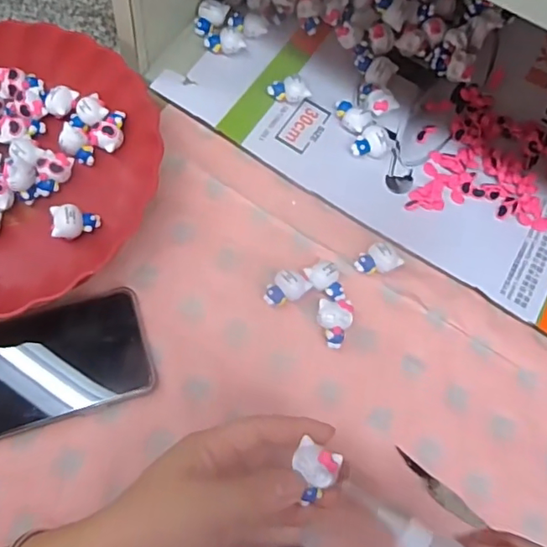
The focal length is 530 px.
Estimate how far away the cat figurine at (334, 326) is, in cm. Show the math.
Edges: (334, 300), (334, 349)
True size: about 3.7 cm
Size in pixels = 349 - 300 = 49 px
Depth = focal length * true size / size in pixels = 530 * 3.7 / 49 = 40.0 cm
